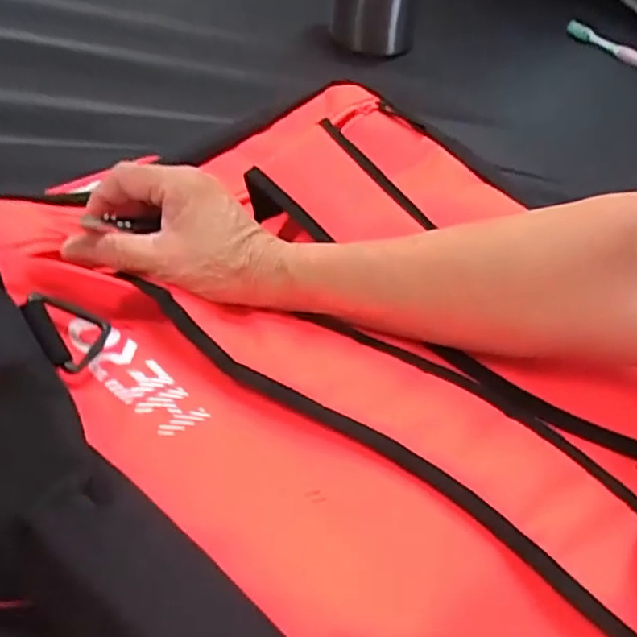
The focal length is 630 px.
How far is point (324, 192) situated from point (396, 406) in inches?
6.84

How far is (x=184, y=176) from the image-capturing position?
0.39 metres

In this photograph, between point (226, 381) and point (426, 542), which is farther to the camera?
point (226, 381)

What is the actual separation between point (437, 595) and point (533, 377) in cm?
15.0

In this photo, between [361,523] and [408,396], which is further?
[408,396]

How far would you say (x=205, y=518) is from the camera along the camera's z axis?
29.9 centimetres

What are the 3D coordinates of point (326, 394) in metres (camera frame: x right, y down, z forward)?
(0.006, 0.043, 0.355)

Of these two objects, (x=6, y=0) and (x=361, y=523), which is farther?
(x=6, y=0)

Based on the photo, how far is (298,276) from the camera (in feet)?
1.26

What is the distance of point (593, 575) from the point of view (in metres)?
0.29

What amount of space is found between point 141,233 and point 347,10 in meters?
0.48

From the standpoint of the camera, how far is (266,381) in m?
0.36

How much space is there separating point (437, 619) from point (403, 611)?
0.02 metres

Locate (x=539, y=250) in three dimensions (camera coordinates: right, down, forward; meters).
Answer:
(0.119, -0.036, 0.329)

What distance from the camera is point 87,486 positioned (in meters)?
0.27

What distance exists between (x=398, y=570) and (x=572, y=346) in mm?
150

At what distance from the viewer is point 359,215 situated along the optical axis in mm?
446

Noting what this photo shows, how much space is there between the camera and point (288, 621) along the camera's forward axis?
0.878ft

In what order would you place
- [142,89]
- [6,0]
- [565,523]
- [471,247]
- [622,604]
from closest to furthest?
[622,604] < [565,523] < [471,247] < [142,89] < [6,0]

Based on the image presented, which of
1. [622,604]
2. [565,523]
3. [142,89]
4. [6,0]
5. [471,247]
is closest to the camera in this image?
[622,604]

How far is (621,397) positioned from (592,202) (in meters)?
0.12

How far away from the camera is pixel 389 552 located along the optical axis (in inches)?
11.73

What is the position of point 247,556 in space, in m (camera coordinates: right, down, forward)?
(-0.032, 0.109, 0.287)
